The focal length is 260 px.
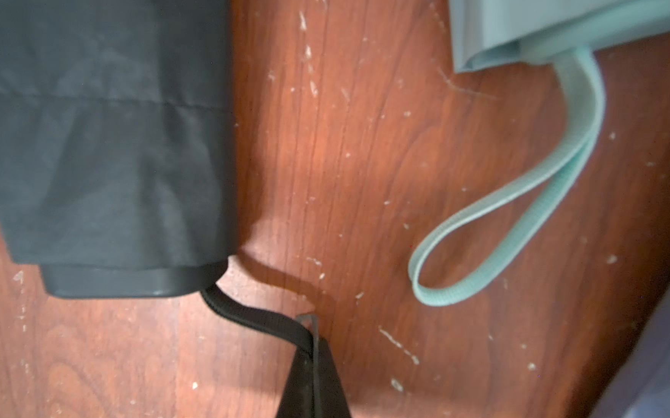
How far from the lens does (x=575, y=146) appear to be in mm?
65

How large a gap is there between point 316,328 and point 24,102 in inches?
3.83

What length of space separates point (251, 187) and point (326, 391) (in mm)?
62

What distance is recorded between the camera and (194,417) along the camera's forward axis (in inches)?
4.04

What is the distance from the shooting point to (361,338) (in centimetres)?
9.3

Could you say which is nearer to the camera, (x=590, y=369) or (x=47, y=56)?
(x=47, y=56)

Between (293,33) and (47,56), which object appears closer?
(47,56)

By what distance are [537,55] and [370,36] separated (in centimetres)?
4.3

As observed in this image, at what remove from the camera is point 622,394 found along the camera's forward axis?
8.2cm

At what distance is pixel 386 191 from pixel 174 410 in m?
0.120

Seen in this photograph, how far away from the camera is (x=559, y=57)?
0.066m

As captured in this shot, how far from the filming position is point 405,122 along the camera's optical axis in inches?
3.21

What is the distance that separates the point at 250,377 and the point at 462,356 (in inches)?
3.14

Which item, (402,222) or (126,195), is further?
(402,222)

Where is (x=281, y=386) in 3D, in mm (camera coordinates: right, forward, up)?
(-21, 98, -65)

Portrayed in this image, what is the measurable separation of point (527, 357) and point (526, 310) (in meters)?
0.016

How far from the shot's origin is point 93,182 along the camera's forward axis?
5.8 centimetres

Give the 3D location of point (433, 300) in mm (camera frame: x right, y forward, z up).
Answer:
(31, 82, -27)

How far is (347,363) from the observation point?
9.5cm

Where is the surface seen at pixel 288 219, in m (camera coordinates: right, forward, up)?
(-0.016, 0.088, -0.003)

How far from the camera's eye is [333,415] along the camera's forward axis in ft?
0.212
